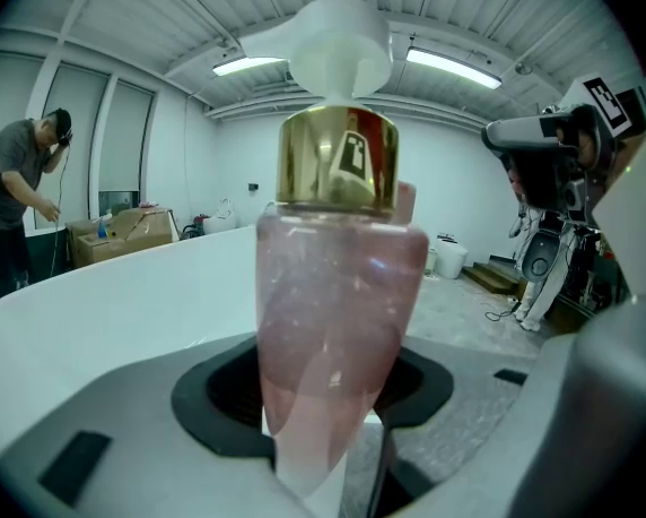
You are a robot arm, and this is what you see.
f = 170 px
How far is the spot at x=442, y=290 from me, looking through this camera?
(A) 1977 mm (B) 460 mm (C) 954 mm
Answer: (A) 1977 mm
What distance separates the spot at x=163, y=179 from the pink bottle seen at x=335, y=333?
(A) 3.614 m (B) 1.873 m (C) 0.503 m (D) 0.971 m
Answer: (A) 3.614 m
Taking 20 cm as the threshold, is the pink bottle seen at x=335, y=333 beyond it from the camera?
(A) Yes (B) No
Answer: (B) No
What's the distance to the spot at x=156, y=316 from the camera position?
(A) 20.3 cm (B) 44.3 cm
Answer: (B) 44.3 cm
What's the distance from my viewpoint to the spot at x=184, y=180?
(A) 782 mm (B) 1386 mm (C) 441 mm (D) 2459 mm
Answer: (D) 2459 mm
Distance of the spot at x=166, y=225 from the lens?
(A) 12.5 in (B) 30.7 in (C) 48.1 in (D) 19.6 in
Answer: (C) 48.1 in
